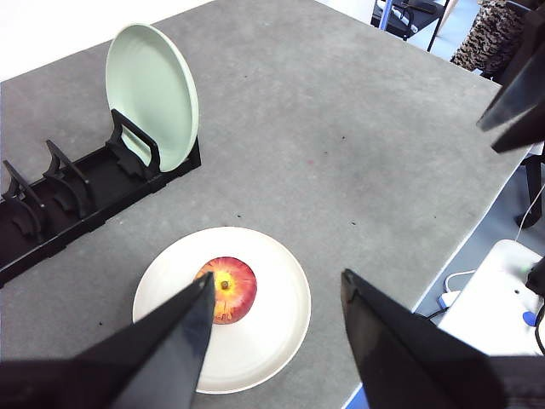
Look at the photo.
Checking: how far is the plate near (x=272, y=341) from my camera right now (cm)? 43.9 cm from the camera.
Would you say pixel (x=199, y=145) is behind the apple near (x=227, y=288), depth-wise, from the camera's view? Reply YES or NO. YES.
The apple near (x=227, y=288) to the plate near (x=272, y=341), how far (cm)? roughly 7.8 cm
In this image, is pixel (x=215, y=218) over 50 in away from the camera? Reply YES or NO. NO.
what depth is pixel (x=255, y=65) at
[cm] Maybe 80.1 cm.
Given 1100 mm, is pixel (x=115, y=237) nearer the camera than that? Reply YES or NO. YES.
